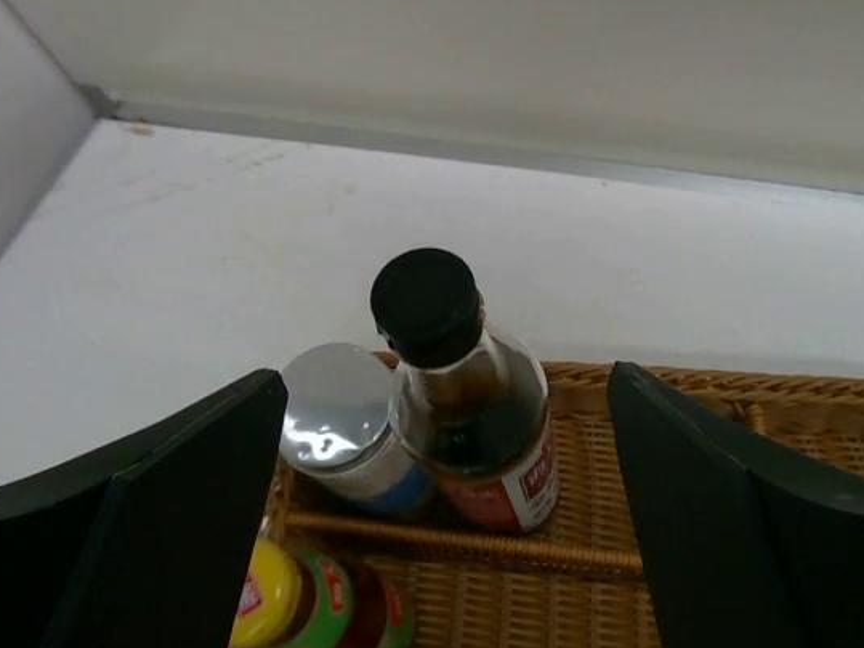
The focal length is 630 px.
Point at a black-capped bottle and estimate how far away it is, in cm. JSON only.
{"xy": [468, 406], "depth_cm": 22.2}
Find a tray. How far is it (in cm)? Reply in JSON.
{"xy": [553, 602], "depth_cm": 35.7}
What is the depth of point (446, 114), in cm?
55.4
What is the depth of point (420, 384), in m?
0.214
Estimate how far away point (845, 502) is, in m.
0.067
